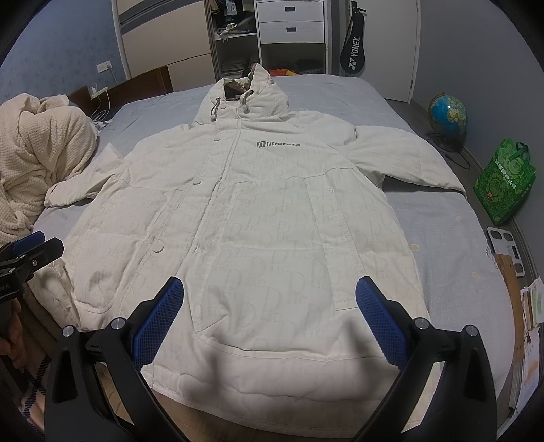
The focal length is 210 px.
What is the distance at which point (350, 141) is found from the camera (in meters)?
0.37

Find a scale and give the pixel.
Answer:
(507, 238)

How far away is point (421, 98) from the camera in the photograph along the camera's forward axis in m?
1.46

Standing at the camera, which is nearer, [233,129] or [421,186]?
[421,186]

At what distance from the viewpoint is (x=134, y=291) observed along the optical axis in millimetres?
186

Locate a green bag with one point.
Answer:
(507, 187)

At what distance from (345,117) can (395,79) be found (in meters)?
1.90

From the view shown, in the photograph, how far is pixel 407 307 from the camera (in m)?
0.15

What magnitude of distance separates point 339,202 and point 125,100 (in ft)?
5.32

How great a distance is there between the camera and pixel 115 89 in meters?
0.96

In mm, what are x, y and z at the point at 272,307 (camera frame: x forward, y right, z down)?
(161, 1, 71)

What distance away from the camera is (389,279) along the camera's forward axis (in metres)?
0.17

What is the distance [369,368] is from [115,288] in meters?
0.27

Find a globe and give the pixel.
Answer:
[447,114]

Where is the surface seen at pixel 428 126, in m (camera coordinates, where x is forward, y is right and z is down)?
(1.322, 1.398, -0.843)

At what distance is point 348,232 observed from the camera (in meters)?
0.22

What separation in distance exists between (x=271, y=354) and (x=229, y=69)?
2.11 meters

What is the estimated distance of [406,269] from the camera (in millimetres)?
178

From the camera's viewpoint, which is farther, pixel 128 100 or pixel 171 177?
pixel 128 100

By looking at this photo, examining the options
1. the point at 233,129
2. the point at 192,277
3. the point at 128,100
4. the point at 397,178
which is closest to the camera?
the point at 192,277
